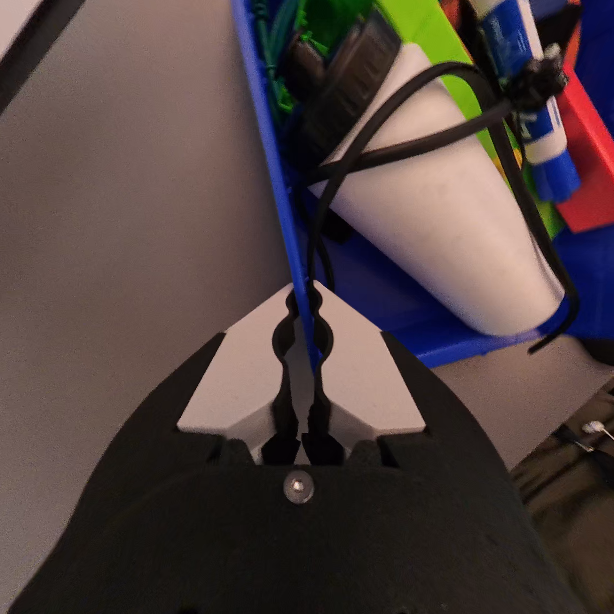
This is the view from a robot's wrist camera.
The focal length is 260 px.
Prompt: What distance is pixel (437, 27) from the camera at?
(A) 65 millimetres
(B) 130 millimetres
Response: B

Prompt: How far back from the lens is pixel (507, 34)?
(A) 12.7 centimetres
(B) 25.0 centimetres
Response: A

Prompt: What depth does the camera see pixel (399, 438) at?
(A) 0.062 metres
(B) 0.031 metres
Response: A

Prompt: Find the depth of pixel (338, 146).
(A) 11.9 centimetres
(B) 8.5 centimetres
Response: A

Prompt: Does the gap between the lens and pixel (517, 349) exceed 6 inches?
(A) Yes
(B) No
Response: A

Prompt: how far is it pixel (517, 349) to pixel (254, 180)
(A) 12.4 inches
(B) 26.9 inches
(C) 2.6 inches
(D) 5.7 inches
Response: A

